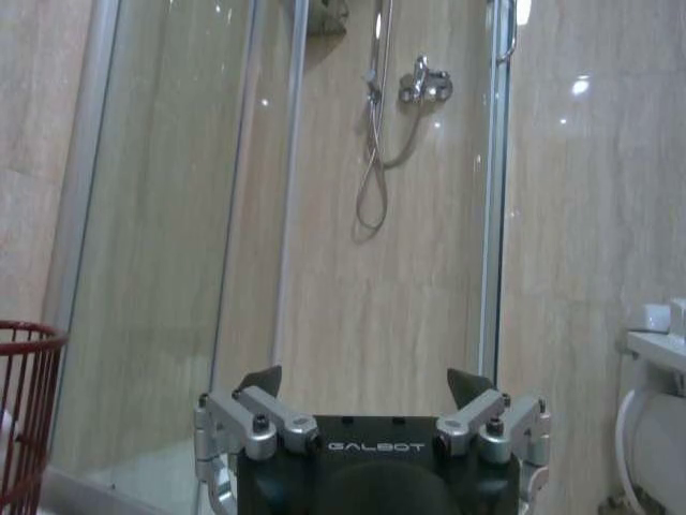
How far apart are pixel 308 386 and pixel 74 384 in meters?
0.813

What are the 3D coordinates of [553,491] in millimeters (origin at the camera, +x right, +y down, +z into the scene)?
(627, 535, 1063)

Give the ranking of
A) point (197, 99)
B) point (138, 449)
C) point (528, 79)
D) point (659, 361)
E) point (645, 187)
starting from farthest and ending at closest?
point (528, 79)
point (645, 187)
point (659, 361)
point (197, 99)
point (138, 449)

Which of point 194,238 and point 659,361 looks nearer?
point 194,238

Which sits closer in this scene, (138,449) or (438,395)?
(138,449)

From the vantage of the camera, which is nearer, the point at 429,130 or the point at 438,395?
the point at 438,395

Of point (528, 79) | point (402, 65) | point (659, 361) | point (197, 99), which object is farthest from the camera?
point (402, 65)

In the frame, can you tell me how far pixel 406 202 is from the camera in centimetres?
136.9

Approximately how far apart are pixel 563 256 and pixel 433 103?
64.5cm

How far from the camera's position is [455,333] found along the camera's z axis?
1.240 m

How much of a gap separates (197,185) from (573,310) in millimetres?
1168

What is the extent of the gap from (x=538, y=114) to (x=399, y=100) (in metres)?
0.525

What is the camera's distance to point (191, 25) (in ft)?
2.290

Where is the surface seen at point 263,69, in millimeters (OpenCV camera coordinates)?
(-160, -263, 636)

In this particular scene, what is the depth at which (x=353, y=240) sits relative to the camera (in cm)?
140.3

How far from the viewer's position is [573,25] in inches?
50.26

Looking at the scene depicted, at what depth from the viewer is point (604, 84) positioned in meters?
1.225

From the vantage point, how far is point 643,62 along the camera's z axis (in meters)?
1.197

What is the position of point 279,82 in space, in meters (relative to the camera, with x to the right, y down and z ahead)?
(-0.130, -0.245, 0.636)

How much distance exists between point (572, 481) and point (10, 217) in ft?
4.944

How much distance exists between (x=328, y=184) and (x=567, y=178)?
0.893m

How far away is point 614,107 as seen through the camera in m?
1.206

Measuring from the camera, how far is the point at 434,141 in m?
1.375
